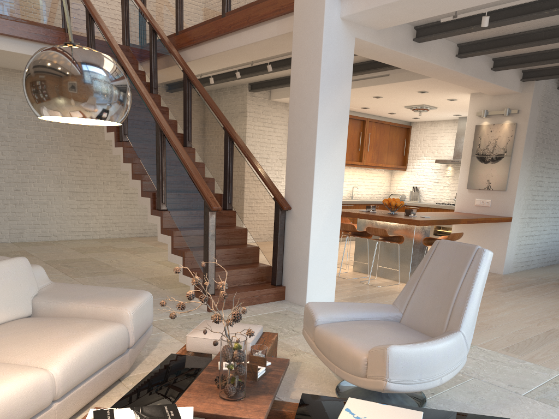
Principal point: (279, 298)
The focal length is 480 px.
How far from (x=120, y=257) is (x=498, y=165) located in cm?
613

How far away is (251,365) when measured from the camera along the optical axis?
2297 mm

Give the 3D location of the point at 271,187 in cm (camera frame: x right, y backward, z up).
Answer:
(-9, -521, 121)

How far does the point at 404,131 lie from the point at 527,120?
4.82 metres

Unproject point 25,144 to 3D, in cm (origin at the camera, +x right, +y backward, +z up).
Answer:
(-438, -822, 265)

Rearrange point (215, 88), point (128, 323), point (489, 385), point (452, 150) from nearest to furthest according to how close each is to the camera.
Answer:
point (128, 323) < point (489, 385) < point (215, 88) < point (452, 150)

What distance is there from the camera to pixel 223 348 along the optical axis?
204cm

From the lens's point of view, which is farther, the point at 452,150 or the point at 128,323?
the point at 452,150

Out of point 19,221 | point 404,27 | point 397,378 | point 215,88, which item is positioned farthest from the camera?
point 215,88

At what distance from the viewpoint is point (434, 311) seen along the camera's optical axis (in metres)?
3.08

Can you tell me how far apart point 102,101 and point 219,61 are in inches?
230

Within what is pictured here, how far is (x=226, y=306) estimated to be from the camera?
4.90 meters

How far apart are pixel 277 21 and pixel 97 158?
5127mm

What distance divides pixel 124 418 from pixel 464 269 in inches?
85.9

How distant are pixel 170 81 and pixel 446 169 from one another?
23.1 feet

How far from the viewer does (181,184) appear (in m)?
4.98

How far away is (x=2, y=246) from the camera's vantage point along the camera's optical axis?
7986 millimetres

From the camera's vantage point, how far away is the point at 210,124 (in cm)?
602

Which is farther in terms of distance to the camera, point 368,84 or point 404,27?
point 368,84

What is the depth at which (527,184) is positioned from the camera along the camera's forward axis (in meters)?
7.53

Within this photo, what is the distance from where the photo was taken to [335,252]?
5.26 metres

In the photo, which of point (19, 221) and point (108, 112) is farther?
point (19, 221)

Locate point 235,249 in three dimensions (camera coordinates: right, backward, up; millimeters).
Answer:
(-501, -5426, 554)
